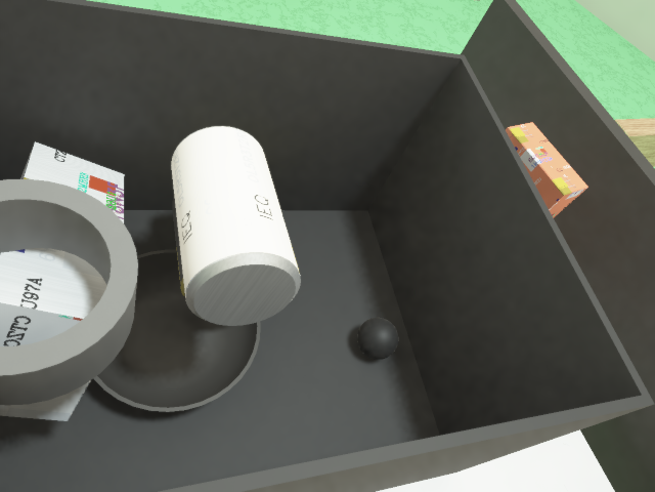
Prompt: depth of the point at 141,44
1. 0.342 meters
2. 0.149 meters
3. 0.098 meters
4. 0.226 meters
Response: 1. 0.342 meters

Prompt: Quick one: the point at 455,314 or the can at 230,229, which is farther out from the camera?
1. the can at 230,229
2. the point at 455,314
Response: 2. the point at 455,314

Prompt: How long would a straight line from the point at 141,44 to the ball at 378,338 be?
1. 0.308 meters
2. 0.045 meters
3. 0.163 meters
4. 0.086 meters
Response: 1. 0.308 meters

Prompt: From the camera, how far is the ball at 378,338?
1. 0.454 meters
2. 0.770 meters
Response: 1. 0.454 meters

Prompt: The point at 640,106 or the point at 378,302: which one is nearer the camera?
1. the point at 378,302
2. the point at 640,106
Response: 1. the point at 378,302

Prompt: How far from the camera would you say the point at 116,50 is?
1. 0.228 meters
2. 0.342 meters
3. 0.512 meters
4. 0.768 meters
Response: 2. 0.342 meters

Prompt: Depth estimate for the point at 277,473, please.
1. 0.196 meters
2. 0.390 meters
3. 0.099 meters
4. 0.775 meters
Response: 1. 0.196 meters

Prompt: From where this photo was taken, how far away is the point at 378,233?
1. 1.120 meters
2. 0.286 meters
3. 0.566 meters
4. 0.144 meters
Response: 3. 0.566 meters

